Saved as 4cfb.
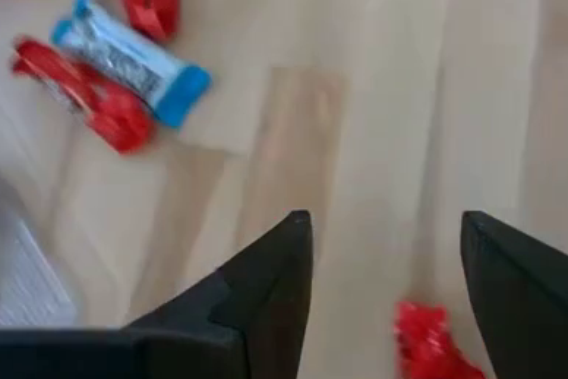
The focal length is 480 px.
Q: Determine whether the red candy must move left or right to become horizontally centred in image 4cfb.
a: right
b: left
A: b: left
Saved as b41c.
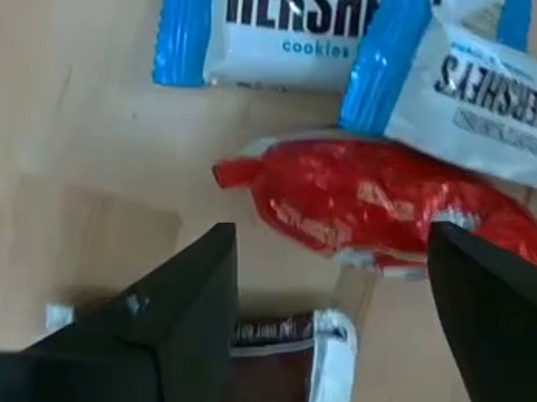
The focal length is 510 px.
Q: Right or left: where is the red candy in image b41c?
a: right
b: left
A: a: right
